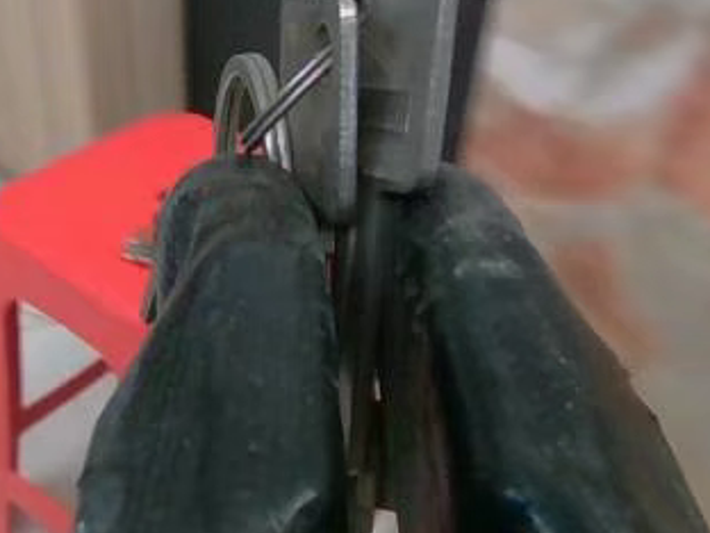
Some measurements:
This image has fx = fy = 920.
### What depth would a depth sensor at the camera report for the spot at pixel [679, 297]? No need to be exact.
~26 centimetres

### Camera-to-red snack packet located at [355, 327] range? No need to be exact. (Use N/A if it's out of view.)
N/A

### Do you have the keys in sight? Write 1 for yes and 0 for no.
1

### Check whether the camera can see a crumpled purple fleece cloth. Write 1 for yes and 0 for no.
0

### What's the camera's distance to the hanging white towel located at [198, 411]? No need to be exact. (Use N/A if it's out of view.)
N/A

